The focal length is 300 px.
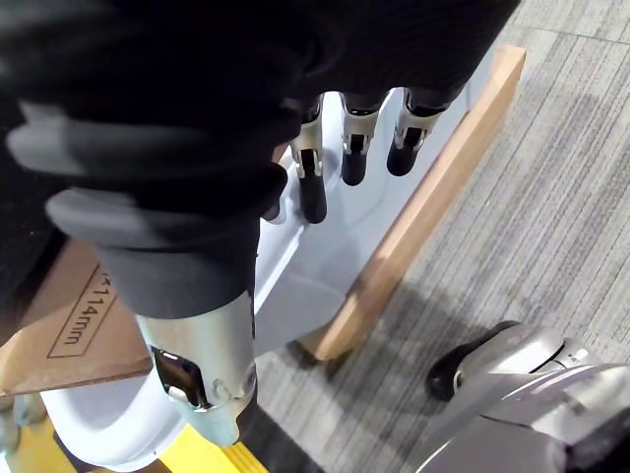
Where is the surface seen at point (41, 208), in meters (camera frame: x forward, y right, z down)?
(0.111, -0.099, -0.014)

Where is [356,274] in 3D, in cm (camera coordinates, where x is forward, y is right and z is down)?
(44.7, 7.4, 4.3)

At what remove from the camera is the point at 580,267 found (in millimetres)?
503

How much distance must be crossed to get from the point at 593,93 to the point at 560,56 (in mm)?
99

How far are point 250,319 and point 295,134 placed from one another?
0.146 ft

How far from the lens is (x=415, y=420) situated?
56.2cm

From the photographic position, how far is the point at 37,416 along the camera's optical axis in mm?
636

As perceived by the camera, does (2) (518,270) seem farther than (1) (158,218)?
Yes

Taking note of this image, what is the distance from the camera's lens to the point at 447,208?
0.607 metres

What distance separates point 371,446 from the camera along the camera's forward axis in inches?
23.03

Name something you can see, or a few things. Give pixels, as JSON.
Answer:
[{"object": "white bin", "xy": [325, 247]}]

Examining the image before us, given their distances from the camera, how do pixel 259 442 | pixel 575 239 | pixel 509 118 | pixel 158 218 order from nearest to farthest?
pixel 158 218 < pixel 575 239 < pixel 509 118 < pixel 259 442

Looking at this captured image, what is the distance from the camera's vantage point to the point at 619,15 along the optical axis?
0.541m

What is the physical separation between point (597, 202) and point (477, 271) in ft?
0.728

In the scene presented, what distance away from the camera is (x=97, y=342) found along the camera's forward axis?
15.9 cm

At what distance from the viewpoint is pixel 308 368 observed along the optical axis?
2.186ft

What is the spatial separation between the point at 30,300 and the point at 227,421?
0.107 m

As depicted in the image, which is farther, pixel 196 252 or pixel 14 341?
pixel 14 341
